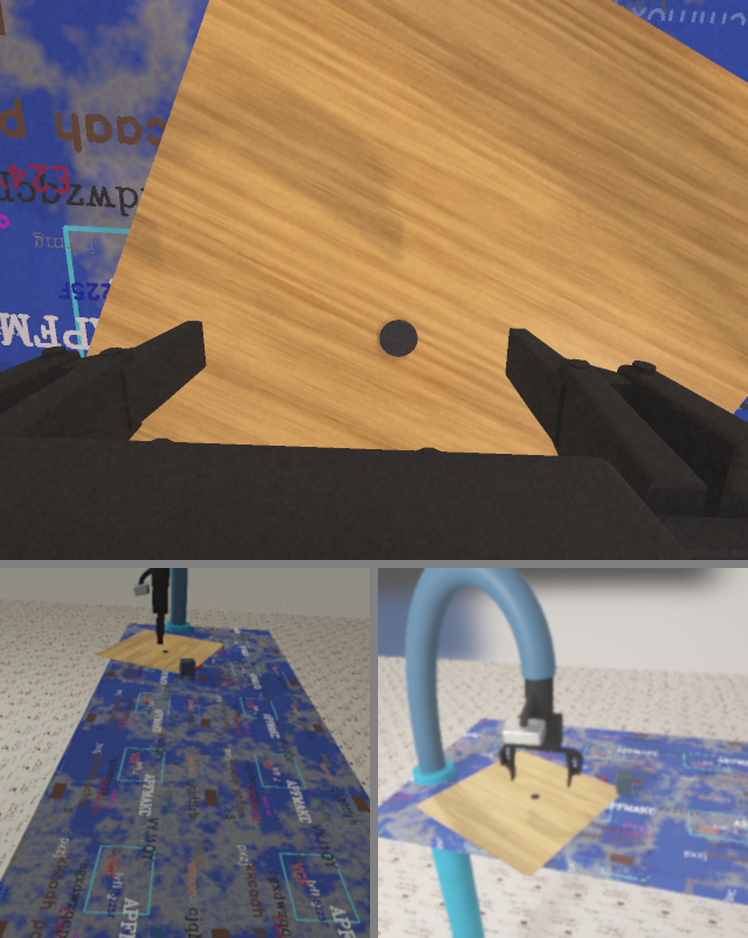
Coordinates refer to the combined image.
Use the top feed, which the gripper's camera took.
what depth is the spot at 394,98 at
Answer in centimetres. Roughly 15 centimetres from the viewpoint.
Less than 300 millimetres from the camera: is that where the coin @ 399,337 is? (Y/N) Y
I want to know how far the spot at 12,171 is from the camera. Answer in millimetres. Estimated at 158 millimetres.
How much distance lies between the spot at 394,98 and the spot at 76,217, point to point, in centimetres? 15 centimetres
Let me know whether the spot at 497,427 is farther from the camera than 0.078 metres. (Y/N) Y
